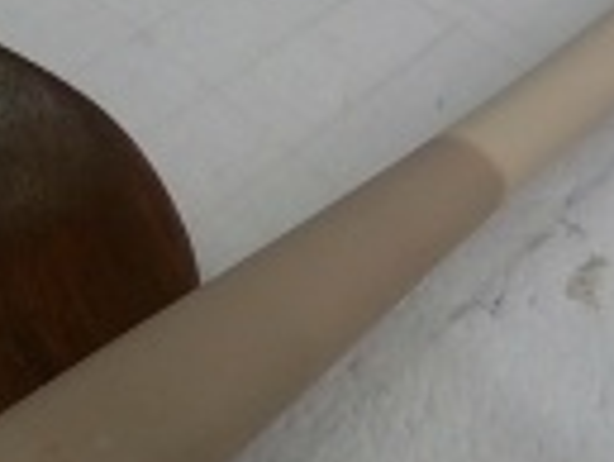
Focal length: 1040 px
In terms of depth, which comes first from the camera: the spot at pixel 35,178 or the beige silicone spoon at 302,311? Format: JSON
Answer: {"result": "beige silicone spoon at 302,311"}
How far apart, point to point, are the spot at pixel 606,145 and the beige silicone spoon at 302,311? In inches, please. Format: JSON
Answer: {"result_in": 3}
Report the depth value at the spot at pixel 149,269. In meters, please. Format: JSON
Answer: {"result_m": 0.15}
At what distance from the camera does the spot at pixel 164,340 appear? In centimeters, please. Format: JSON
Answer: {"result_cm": 13}
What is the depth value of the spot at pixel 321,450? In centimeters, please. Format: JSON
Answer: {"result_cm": 15}
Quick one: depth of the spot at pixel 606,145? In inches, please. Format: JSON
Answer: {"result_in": 8}
